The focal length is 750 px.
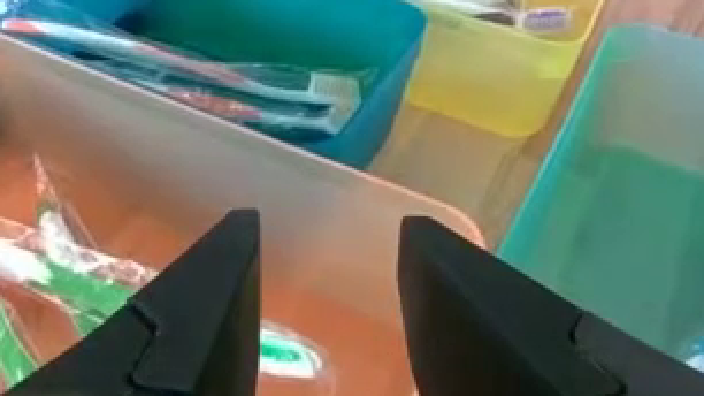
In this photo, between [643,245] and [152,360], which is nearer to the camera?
[152,360]

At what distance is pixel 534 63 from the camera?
14.73 inches

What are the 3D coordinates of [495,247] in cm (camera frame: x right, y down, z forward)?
(6.4, 2.2, 35.5)

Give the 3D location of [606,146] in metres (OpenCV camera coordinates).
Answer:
(0.132, -0.028, 0.409)

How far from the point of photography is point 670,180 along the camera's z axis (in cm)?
39.6

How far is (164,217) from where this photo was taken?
0.34 m

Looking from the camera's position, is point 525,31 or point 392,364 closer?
point 392,364

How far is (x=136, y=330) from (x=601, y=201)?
342mm

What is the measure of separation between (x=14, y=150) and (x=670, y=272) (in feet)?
1.03

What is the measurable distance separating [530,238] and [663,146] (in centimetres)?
11.9

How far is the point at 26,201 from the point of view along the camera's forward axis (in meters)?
0.34

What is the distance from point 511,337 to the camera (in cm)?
7.3

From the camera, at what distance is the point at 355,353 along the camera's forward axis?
305mm

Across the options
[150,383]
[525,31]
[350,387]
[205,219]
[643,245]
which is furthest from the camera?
[525,31]

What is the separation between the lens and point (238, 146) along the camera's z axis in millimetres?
296

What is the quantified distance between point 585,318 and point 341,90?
0.33m

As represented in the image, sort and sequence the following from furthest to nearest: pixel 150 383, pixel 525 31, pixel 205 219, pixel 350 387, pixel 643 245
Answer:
1. pixel 525 31
2. pixel 643 245
3. pixel 205 219
4. pixel 350 387
5. pixel 150 383

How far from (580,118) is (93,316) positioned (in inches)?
9.12

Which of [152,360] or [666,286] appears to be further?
[666,286]

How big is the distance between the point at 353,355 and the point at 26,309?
13.3cm

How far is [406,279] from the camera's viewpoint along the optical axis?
0.10m

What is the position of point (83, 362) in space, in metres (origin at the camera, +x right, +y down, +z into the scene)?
(-0.023, 0.014, 0.064)

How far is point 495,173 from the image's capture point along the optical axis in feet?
1.28
